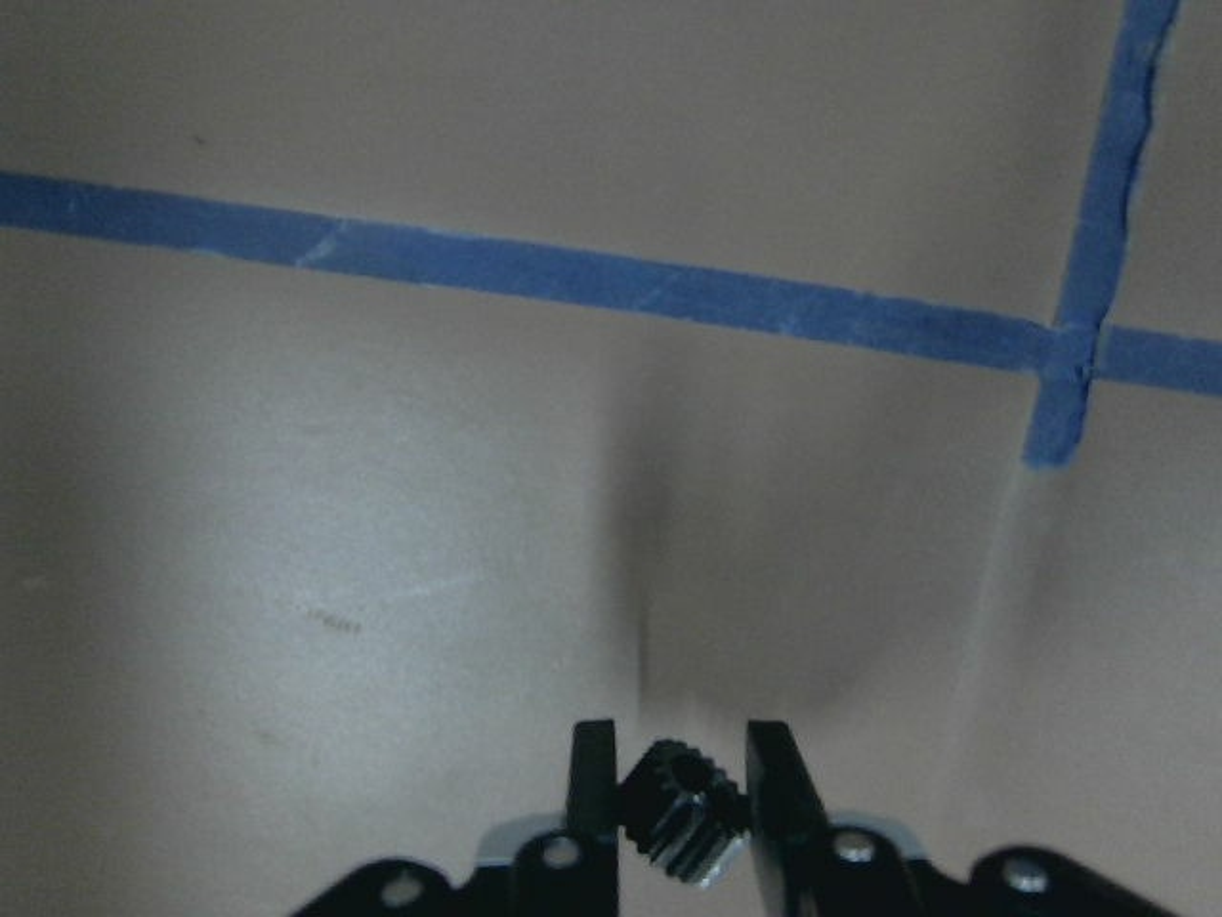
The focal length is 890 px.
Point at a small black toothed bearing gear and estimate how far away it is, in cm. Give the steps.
Pixel: (684, 812)
Endpoints: (633, 771), (734, 855)
Apparent size = √((734 - 633)² + (855 - 771)²) = 131 px
Actual size ≈ 2.1 cm
Distance = focal length · actual size / apparent size = 890 · 2.1 / 131 = 14.3 cm
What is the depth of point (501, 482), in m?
0.17
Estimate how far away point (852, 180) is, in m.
0.16
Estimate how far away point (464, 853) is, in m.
0.18
